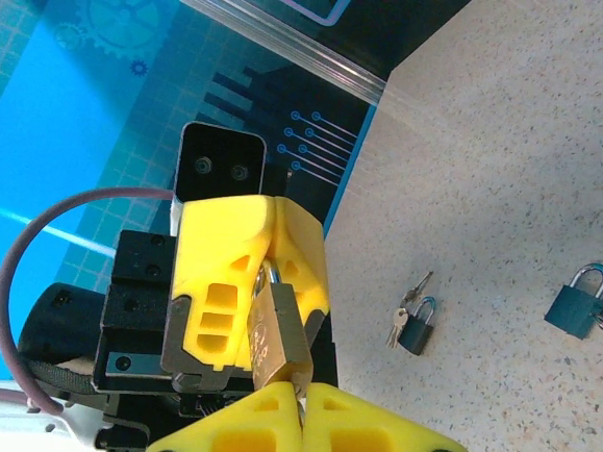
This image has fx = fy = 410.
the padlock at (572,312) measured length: 0.042 m
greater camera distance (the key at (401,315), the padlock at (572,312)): the key
